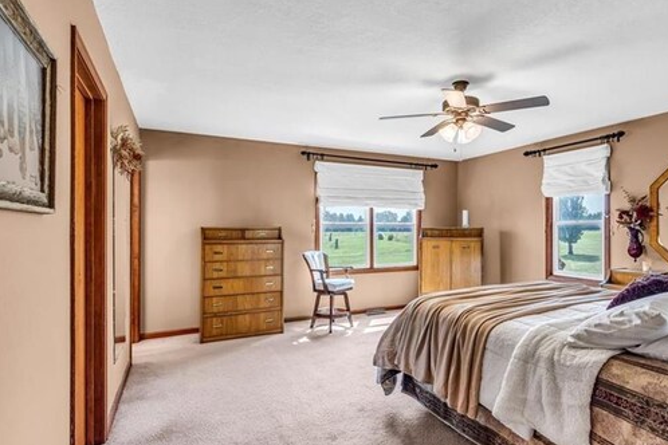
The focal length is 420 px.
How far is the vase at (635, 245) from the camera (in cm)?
418.0
